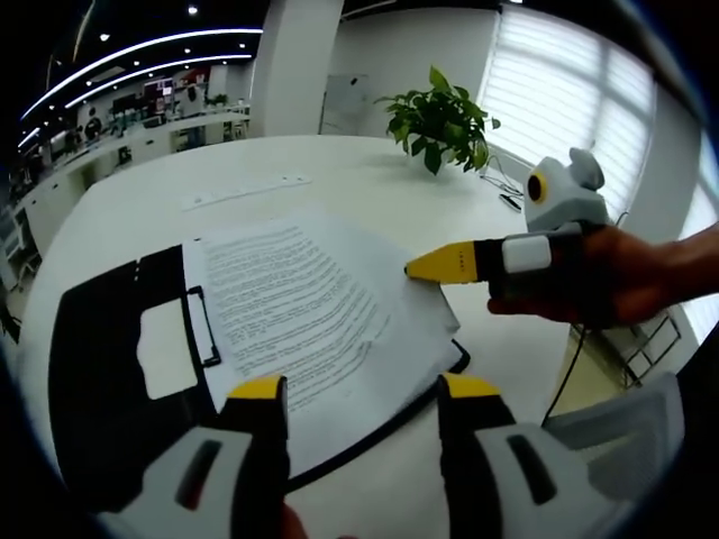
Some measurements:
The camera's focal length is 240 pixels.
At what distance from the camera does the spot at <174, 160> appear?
0.565 m.

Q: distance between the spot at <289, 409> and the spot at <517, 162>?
2.355 m.

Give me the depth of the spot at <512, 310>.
0.157 m.

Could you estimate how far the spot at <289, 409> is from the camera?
0.146 m.

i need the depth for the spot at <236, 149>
0.675 m.

